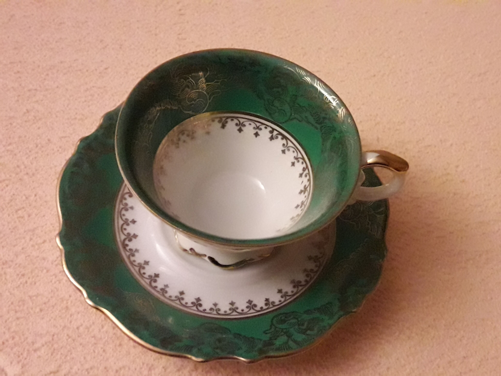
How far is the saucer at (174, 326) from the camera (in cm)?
19.1
